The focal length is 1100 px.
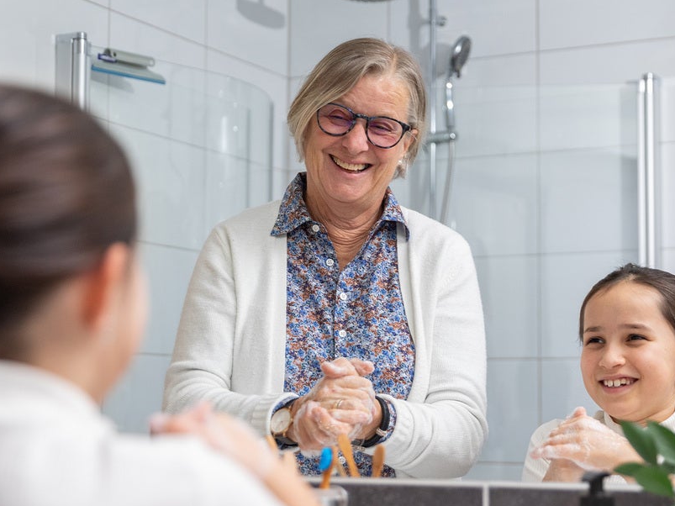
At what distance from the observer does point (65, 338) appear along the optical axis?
0.59 metres

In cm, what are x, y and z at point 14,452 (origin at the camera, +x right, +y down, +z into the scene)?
(-16, 10, 54)

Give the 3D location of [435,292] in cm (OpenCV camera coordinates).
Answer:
(12, 5, 132)

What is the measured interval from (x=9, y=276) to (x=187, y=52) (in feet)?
3.76

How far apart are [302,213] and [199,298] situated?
17 cm

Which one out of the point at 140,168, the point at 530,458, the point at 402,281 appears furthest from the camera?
the point at 140,168

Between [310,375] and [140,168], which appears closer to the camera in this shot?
[310,375]

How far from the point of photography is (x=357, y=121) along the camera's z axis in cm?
137

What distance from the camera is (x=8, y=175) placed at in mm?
543

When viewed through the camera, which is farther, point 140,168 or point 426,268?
point 140,168

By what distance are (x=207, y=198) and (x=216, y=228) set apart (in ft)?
0.46

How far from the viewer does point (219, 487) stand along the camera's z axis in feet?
1.77

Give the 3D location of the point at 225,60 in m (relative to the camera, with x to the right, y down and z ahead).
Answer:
(-0.17, -0.28, 1.62)

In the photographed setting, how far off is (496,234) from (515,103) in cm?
19

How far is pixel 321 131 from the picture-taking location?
54.9 inches

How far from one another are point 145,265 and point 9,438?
0.95m

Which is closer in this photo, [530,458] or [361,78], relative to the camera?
[530,458]

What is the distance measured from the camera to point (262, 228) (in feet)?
4.59

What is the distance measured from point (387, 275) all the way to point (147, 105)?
0.52m

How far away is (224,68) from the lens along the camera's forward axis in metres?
1.63

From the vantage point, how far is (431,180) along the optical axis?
4.70ft

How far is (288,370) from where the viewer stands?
4.23ft

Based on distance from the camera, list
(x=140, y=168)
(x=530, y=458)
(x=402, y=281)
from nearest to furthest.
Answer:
(x=530, y=458) → (x=402, y=281) → (x=140, y=168)
